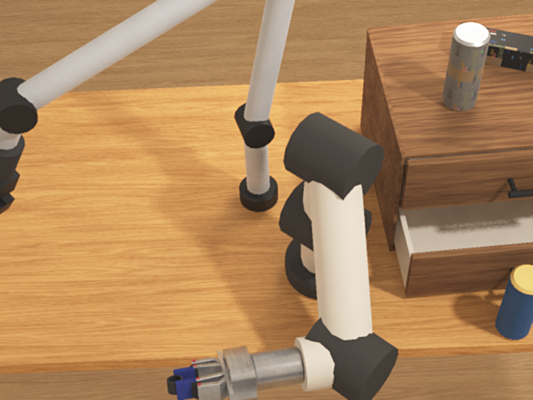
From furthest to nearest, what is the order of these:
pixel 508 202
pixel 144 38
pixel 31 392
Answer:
pixel 31 392 → pixel 508 202 → pixel 144 38

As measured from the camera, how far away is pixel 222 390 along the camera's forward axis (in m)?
1.108

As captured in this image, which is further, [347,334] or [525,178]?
[525,178]

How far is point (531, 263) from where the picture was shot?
1.272m

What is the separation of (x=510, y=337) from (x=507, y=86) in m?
0.396

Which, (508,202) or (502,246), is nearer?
(502,246)

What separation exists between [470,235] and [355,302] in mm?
345

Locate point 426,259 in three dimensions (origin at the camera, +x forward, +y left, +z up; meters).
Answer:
(1.239, -0.244, -0.090)

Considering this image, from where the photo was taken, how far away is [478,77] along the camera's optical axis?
1216 millimetres

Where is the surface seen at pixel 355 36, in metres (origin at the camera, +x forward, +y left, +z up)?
(3.248, -0.353, 0.652)

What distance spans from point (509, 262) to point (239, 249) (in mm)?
444

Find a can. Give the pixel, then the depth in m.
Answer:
(465,66), 1.194 m

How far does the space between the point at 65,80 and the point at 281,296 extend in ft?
1.630

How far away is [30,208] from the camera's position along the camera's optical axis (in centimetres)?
147.4

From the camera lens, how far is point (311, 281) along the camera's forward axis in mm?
1307

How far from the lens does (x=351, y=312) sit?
1138 millimetres

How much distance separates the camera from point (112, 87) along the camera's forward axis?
3.101m

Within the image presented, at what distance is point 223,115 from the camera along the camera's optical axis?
1615 mm
